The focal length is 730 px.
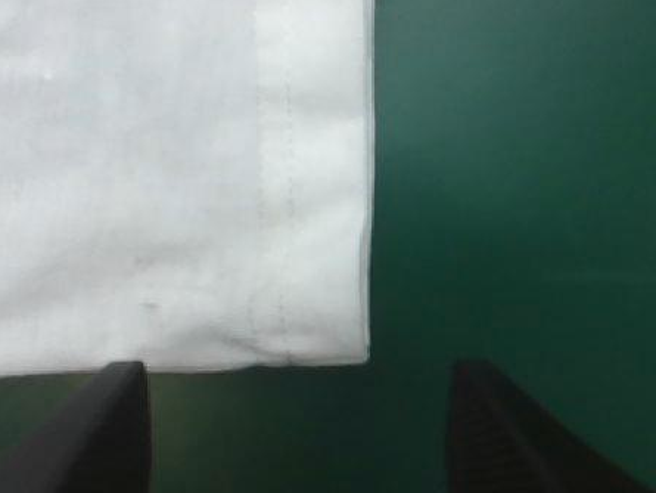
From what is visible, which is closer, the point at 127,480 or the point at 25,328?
the point at 127,480

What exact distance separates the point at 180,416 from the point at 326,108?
69mm

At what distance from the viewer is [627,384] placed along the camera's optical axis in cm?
15.7

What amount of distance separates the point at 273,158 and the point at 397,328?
1.69 inches

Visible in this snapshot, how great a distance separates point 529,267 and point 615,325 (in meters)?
0.022

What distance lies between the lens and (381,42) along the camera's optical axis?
0.447ft

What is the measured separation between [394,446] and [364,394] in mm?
13

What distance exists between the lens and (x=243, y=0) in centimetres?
13.1

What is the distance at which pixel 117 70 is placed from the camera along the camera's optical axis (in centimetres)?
13.3

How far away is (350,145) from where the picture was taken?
0.141m

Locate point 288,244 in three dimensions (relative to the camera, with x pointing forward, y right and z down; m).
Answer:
(0.144, -0.008, 0.000)

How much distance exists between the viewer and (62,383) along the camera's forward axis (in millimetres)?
148

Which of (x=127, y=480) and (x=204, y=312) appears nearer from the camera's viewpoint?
(x=127, y=480)

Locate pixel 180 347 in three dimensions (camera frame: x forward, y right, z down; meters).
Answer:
(0.147, -0.030, 0.020)

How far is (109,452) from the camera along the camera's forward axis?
97 mm

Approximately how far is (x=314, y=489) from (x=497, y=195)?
0.072 metres

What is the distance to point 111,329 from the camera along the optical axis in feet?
0.475

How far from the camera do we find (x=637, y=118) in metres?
0.143

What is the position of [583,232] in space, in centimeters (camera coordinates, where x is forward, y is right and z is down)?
(14.7, 5.0, -0.3)

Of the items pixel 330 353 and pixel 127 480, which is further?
pixel 330 353

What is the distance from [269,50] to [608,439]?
0.108 meters
